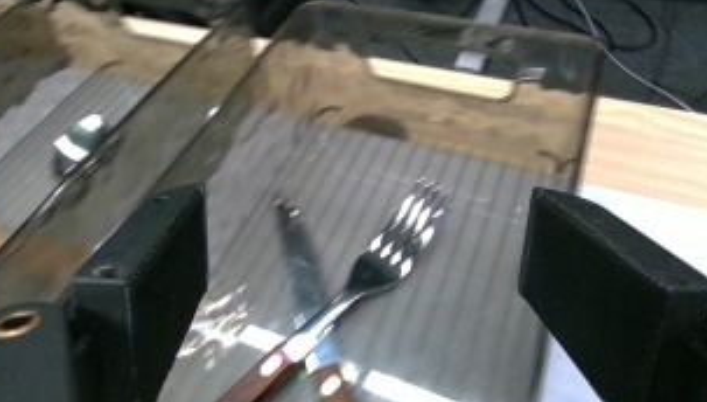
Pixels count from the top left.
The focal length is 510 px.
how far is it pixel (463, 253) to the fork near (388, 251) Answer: 36 mm
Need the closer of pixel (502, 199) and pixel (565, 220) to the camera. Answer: pixel (565, 220)
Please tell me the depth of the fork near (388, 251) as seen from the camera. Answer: 257 mm
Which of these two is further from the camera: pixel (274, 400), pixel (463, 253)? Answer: pixel (463, 253)
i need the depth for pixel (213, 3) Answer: 295 mm
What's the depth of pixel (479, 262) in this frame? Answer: 252 mm
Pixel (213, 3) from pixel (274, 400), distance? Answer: 223 mm
